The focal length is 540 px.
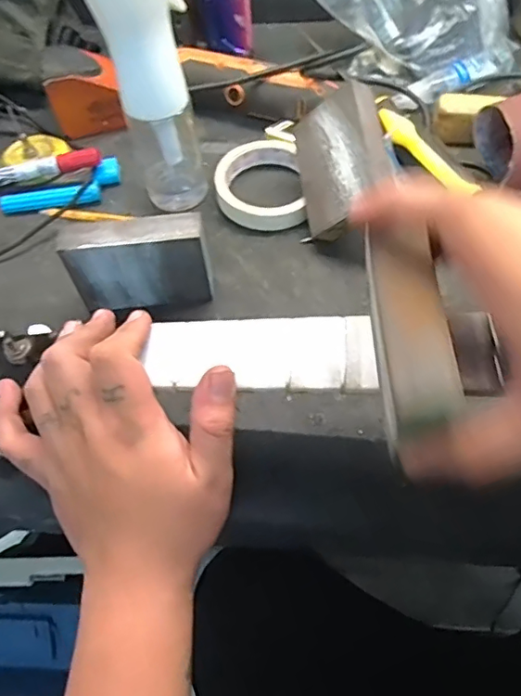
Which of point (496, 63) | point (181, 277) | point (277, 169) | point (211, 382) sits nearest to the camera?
point (211, 382)

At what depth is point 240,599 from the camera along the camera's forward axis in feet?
1.576

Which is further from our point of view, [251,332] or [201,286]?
[201,286]

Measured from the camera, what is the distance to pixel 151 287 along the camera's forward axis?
0.407 m

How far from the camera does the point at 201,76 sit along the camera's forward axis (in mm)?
518

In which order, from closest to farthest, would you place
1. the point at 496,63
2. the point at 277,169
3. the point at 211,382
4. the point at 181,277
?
the point at 211,382
the point at 181,277
the point at 277,169
the point at 496,63

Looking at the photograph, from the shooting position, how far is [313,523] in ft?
1.153

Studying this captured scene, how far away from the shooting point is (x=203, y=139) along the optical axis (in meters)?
0.550

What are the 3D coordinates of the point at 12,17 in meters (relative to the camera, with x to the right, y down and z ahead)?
(-0.249, -0.332, 0.540)

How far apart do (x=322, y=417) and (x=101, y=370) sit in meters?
0.153

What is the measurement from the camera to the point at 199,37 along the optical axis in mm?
612

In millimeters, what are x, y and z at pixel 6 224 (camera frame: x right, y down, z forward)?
(-230, -112, 487)

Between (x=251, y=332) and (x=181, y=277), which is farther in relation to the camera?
(x=181, y=277)

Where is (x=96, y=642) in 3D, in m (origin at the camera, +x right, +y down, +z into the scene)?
(-0.086, 0.155, 0.284)

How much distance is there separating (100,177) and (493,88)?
38.6 centimetres

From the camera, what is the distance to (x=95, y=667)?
277mm

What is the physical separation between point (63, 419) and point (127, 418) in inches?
1.55

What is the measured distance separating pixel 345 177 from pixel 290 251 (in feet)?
0.243

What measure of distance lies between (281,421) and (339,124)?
23.2 cm

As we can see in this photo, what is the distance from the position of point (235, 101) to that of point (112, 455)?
388 mm

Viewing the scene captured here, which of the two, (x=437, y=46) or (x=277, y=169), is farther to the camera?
(x=437, y=46)

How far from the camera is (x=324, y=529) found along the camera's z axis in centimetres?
35.2

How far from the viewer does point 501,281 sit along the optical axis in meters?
0.207
